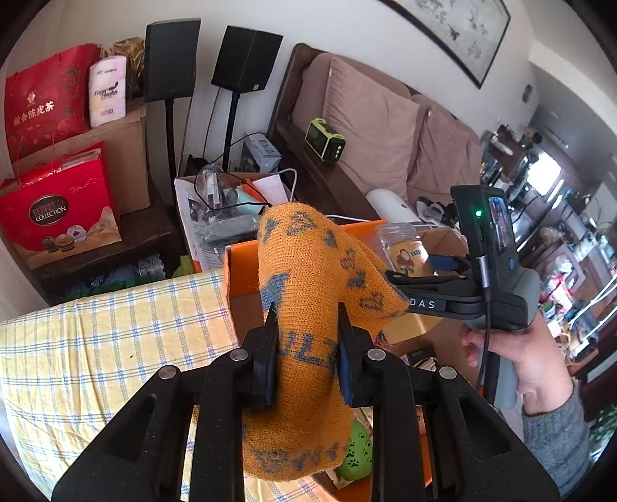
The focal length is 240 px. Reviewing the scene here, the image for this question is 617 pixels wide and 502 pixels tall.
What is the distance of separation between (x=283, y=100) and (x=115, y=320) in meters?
0.933

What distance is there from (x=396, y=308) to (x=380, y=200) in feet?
2.401

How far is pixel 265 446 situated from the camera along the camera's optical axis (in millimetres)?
68

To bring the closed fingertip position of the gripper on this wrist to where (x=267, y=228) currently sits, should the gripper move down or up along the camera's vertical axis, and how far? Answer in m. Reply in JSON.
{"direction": "up", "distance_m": 0.045}

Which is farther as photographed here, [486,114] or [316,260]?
[486,114]

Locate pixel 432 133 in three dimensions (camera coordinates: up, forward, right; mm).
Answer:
(635, 1065, 690)

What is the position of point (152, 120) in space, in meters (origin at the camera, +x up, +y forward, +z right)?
(0.435, 0.592, -0.521)

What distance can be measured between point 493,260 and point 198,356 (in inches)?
11.49

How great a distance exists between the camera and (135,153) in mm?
423

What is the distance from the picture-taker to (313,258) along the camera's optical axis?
108mm

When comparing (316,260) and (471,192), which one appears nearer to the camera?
(316,260)

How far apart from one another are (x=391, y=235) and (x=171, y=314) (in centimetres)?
27.2

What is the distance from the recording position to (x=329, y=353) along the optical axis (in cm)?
8.7

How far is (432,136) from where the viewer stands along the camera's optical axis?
42.30 inches

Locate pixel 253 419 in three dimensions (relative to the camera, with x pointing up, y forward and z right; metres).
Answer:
(-0.064, 0.071, -0.020)

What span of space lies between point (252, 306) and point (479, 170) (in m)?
2.064

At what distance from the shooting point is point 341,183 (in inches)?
24.30

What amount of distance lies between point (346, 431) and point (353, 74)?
95.8 cm

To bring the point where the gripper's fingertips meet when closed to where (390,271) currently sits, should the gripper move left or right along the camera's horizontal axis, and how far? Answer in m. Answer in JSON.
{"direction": "right", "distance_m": 0.080}

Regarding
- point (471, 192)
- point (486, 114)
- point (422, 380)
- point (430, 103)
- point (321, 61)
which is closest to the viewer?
point (422, 380)

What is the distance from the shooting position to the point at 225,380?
0.202 ft

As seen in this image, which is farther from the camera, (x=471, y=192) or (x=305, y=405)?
(x=471, y=192)

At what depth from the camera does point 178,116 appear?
0.679m

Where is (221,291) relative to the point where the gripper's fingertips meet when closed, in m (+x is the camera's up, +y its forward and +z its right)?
(-0.020, 0.159, -0.109)

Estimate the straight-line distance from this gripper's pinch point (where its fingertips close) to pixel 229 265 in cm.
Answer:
13.2

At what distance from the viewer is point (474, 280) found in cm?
14.8

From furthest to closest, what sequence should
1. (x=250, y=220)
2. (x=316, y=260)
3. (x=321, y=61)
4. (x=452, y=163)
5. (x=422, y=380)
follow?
(x=452, y=163) → (x=321, y=61) → (x=250, y=220) → (x=316, y=260) → (x=422, y=380)
